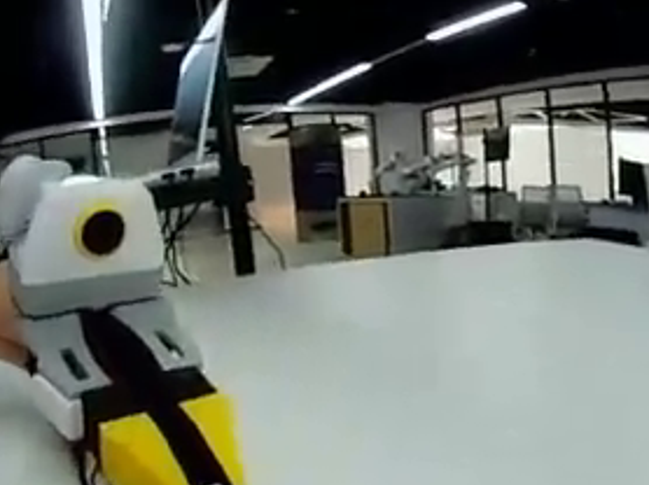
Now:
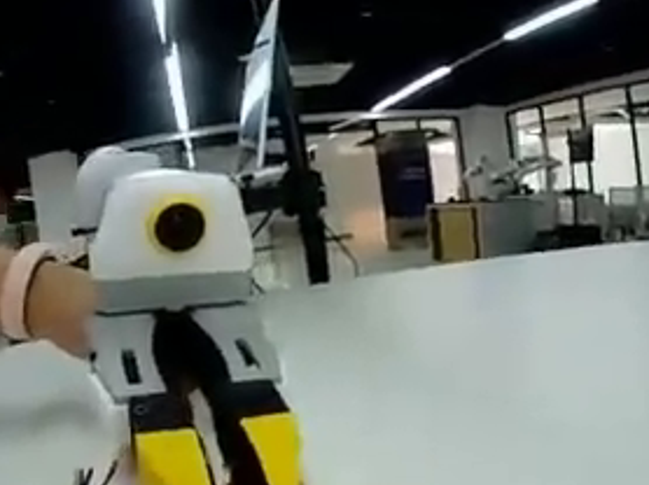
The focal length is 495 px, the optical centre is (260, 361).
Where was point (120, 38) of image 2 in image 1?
[46, 25]
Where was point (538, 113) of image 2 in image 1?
[454, 111]
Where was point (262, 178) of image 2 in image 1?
[202, 171]
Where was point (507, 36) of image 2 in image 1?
[431, 36]
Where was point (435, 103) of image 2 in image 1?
[351, 99]
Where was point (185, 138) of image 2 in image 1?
[100, 126]
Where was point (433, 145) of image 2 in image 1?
[346, 140]
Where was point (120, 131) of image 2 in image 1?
[38, 118]
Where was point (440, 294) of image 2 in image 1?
[362, 288]
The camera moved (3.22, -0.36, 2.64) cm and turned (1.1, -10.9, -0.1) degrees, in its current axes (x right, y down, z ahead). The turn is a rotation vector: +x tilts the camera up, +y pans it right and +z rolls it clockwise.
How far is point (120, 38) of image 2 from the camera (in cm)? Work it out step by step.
Match in image 1: (46, 25)
Lens distortion: too large to triangulate
Estimated depth ≈ 320.4 cm
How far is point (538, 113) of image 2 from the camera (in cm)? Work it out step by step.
Match in image 1: (454, 111)
Lens distortion: too large to triangulate
Estimated depth ≈ 469.9 cm
